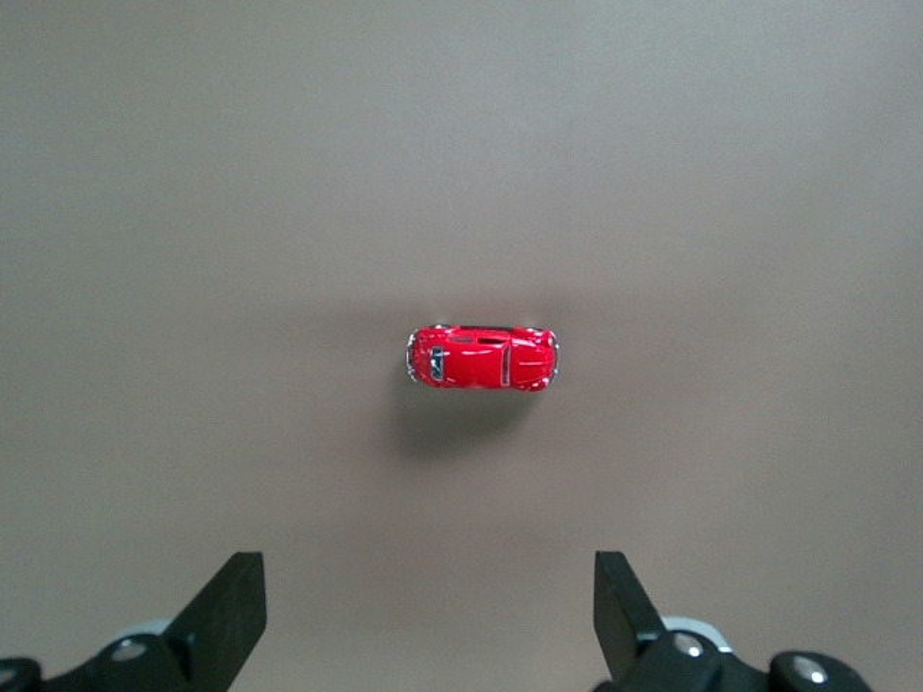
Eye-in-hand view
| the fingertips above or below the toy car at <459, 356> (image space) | Below. |
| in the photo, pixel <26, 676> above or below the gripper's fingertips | Below. |
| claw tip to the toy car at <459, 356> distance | 23.6 centimeters. |
